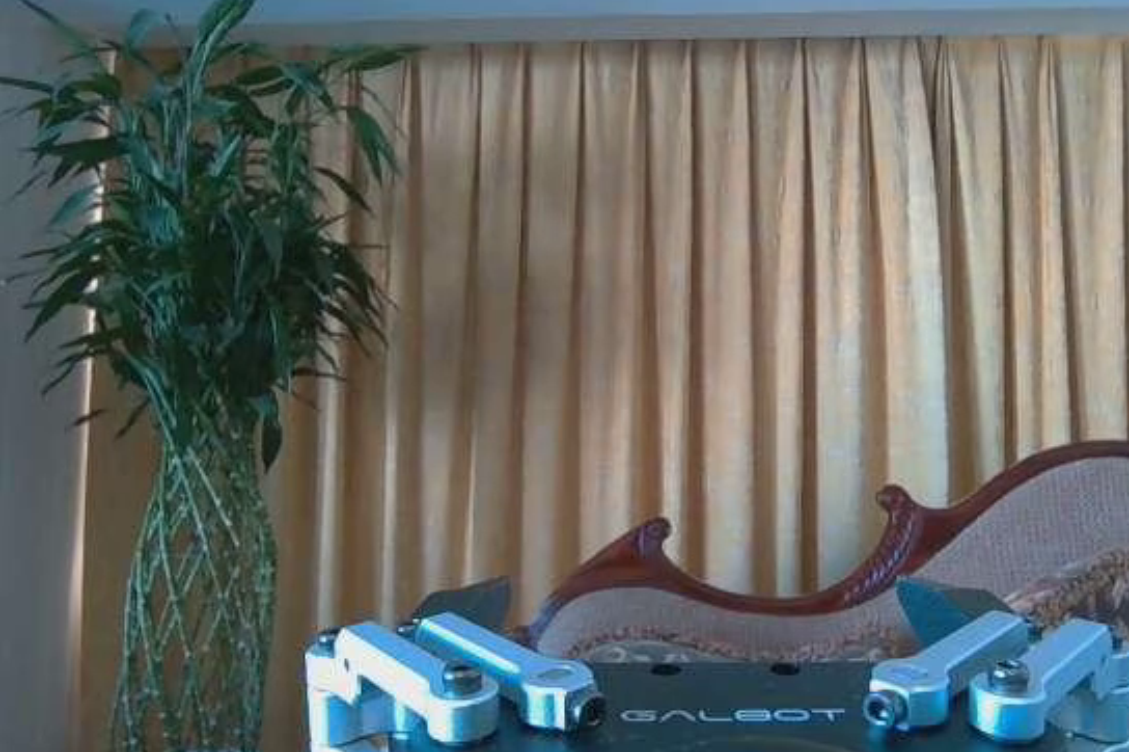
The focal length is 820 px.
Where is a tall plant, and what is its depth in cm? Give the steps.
Pixel: (212, 273)
Edge pixels: (197, 23), (259, 726)
Size in the image = √((259 − 197)² + (726 − 23)²) = 706 px
Actual size ≈ 155.5 cm
Distance = focal length × actual size ÷ size in the image = 820 × 155.5 ÷ 706 = 180.6 cm
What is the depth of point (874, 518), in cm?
239.4
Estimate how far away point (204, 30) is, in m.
1.744
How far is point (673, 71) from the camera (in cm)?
255.9
